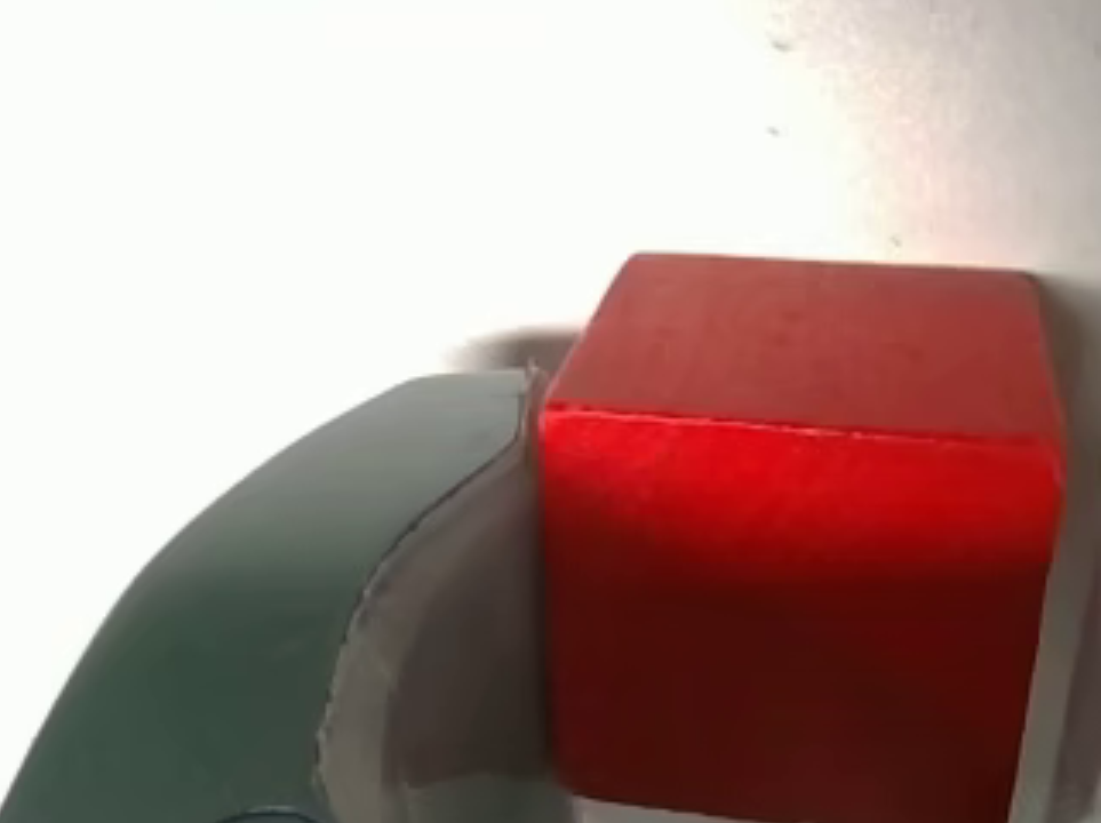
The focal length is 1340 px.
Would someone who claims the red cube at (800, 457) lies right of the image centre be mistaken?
No.
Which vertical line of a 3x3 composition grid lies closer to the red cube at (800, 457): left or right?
Right.
